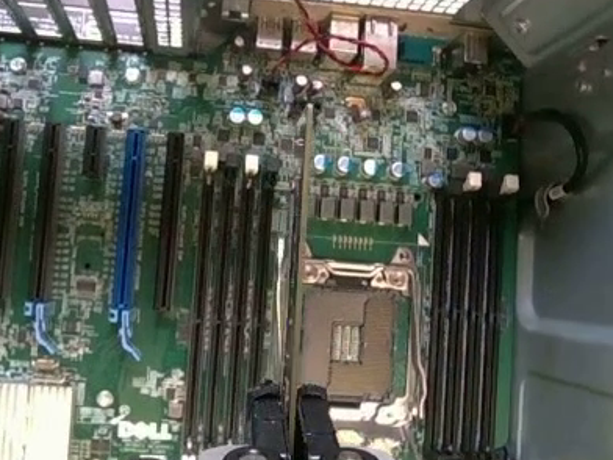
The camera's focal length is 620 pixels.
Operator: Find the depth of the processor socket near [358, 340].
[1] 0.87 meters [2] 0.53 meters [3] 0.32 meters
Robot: 3
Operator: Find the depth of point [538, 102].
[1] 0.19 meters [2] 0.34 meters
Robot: 2
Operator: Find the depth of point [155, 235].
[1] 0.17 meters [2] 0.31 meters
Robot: 2
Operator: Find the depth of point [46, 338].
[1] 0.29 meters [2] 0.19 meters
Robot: 1
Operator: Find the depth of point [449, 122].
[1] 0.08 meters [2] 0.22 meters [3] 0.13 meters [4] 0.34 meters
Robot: 4
